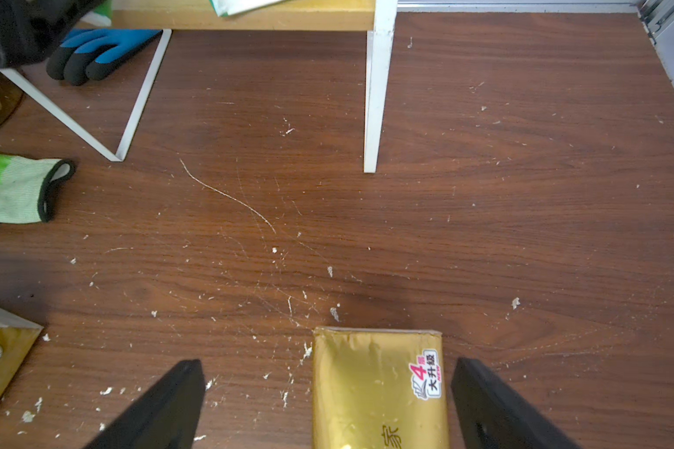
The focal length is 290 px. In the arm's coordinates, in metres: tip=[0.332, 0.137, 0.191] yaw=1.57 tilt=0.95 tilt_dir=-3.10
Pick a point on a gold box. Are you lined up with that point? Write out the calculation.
Gold box: pixel (379, 428)
Going straight down, the gripper lands at: (331, 379)
Error right in the picture ≈ 0.027 m
Error up in the picture ≈ -0.022 m
Picture right, in the arm's axes = (cos(yaw), sin(yaw)) = (cos(1.57), sin(1.57)) = (0.001, 1.000)
Picture up, in the arm's axes = (-sin(yaw), cos(yaw)) = (-1.000, 0.001)
Move = error right · picture right + error up · picture up = 0.027 · (0.001, 1.000) + (-0.022) · (-1.000, 0.001) = (0.022, 0.027) m
Goal = tip + move = (0.332, 0.137) + (0.022, 0.027) = (0.354, 0.164) m
Distance to move = √(0.022² + 0.027²) = 0.035 m
Lined up (within 0.02 m)? 0.035 ≥ 0.02, so no
